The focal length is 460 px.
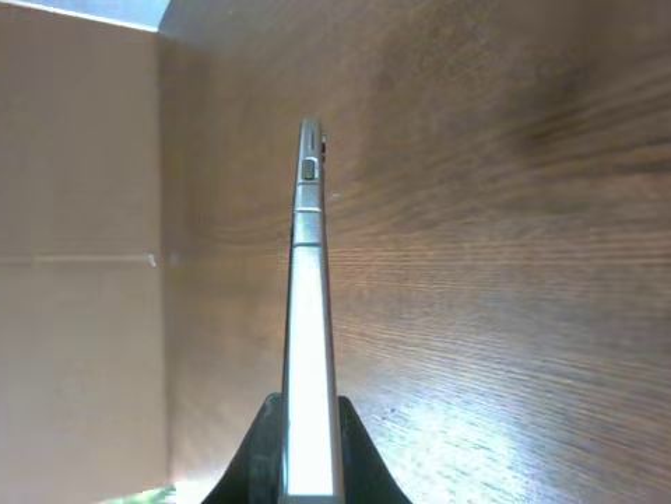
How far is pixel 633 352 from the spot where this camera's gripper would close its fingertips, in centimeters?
12.4

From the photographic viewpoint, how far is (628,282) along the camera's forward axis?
160 mm

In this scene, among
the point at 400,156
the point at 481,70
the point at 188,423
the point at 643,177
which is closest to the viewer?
the point at 643,177

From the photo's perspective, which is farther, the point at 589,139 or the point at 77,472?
the point at 77,472

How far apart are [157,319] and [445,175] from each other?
2.366 feet

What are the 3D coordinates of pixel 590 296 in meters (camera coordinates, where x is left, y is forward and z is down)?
(-0.094, 0.171, 0.016)

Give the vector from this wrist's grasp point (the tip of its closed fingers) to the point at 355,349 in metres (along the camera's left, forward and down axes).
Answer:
(-0.017, 0.203, 0.029)

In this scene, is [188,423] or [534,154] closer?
[534,154]

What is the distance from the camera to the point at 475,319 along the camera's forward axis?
216 millimetres

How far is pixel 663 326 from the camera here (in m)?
0.15

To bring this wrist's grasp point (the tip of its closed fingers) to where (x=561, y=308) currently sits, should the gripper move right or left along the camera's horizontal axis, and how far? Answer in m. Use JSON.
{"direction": "right", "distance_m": 0.092}

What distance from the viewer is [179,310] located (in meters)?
0.70

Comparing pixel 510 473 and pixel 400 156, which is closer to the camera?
pixel 510 473

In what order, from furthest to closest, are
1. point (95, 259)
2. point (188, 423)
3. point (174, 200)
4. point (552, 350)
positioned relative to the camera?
point (95, 259), point (174, 200), point (188, 423), point (552, 350)

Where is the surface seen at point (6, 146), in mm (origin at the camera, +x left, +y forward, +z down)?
(542, 718, -174)

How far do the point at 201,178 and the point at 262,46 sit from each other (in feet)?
0.71

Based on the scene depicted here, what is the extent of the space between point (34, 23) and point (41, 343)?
1.770ft

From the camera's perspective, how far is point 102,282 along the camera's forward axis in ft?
2.56

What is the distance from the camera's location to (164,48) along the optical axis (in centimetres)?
77.8

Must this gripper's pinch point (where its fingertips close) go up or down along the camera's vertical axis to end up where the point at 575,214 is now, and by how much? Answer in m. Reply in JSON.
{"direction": "up", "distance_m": 0.049}

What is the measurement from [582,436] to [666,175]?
9.8cm

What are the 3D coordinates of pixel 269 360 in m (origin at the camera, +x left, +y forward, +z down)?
(0.061, 0.413, 0.099)

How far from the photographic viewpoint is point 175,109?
0.71 meters

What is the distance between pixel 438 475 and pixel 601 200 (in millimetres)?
157

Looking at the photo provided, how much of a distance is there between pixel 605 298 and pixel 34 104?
0.87 m

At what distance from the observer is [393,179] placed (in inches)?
10.46

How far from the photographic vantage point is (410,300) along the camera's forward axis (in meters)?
0.25
